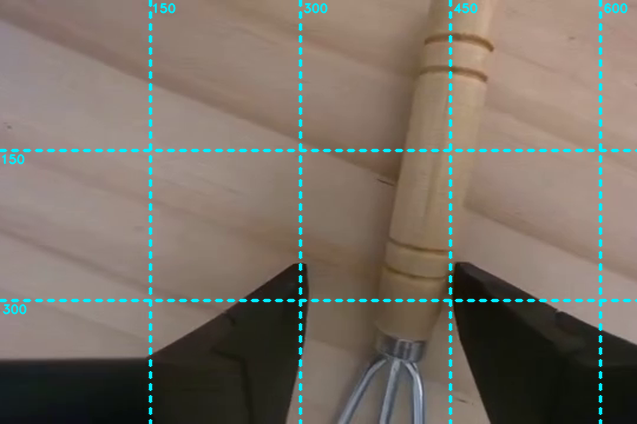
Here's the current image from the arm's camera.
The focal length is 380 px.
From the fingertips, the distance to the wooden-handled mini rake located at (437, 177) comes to 3.4 centimeters.
